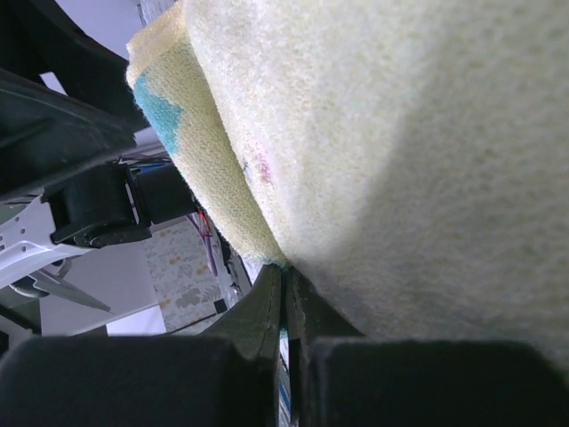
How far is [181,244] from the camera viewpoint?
2.31 metres

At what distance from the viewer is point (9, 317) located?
3.73 metres

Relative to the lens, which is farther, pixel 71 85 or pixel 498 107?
pixel 71 85

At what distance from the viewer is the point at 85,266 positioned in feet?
7.68

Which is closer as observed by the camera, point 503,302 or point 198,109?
point 503,302

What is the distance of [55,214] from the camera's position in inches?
15.58

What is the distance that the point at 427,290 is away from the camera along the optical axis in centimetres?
7.1

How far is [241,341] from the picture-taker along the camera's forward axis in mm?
72

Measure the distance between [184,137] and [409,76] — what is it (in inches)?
3.85

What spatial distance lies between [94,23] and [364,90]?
62.2 cm

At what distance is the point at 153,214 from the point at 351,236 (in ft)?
1.24

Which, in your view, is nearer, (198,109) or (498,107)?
(498,107)

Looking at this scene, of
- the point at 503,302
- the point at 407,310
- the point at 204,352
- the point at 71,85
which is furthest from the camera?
the point at 71,85

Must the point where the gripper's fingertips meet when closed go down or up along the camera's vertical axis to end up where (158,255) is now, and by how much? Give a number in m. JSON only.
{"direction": "down", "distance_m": 0.232}

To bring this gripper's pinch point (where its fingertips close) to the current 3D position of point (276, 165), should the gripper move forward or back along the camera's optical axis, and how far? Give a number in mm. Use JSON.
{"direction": "back", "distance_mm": 37}

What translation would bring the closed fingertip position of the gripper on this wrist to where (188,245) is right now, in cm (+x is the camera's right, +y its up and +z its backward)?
(-56.8, -17.4, -214.4)

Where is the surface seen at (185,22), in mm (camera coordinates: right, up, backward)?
(-33, 64, -131)

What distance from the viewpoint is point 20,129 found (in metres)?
0.18

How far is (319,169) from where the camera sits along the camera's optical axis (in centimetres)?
9.2

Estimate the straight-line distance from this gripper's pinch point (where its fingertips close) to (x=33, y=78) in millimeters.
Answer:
193

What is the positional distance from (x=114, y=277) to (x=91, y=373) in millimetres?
2493

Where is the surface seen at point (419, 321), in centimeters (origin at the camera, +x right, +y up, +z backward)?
(2.7, -2.2, -7.7)

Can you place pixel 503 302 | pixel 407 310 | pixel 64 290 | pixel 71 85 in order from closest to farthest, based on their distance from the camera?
pixel 503 302, pixel 407 310, pixel 71 85, pixel 64 290

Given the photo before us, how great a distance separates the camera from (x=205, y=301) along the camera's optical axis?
2152mm

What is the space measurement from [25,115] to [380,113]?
17.1 centimetres

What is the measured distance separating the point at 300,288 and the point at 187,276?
221.4cm

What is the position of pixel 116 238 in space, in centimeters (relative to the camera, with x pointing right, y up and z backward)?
(-18.1, -2.7, -41.7)
